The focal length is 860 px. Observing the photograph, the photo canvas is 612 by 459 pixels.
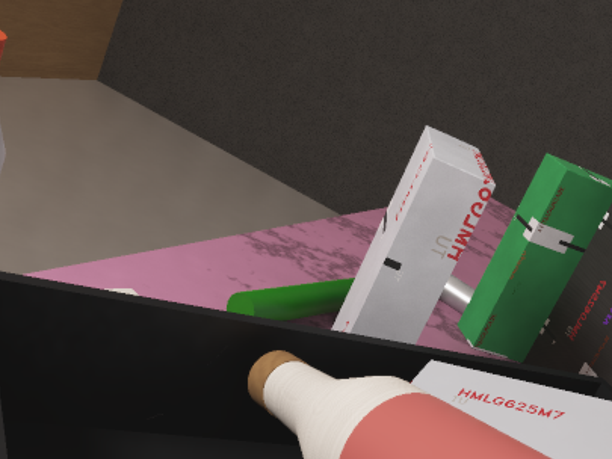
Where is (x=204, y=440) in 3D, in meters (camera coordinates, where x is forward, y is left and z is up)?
(0.452, 0.053, -0.111)

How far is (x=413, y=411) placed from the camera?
308mm

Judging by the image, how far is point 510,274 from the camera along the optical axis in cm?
70.9

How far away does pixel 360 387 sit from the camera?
0.34m

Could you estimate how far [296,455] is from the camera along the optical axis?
471 mm

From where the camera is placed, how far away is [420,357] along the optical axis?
0.48 meters

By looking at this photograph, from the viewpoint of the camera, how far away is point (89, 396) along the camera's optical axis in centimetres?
41.8

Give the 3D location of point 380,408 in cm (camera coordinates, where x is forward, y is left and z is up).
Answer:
(31.7, -2.8, -6.7)

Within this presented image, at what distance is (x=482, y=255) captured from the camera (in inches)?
40.33

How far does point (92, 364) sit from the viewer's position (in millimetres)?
411

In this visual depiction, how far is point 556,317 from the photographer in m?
0.69
